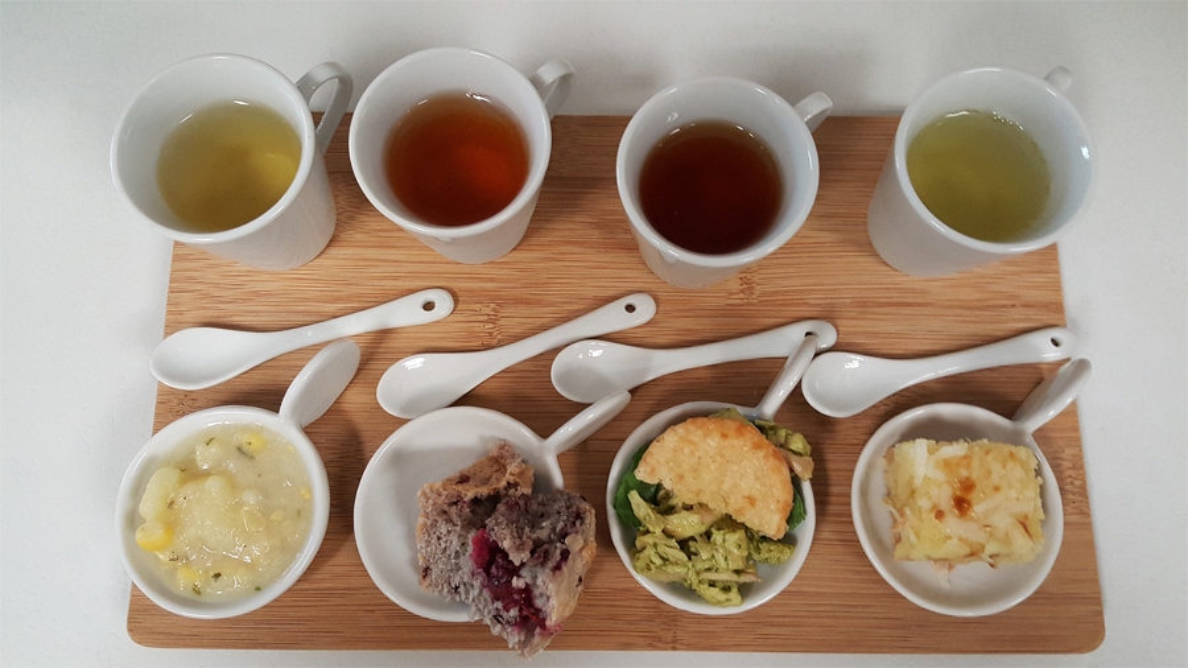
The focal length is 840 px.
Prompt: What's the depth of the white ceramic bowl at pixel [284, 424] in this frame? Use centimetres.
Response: 33.4 cm

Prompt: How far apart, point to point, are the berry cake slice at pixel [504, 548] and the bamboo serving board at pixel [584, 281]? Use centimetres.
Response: 12.2 cm

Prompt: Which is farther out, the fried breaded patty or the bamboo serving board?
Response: the bamboo serving board

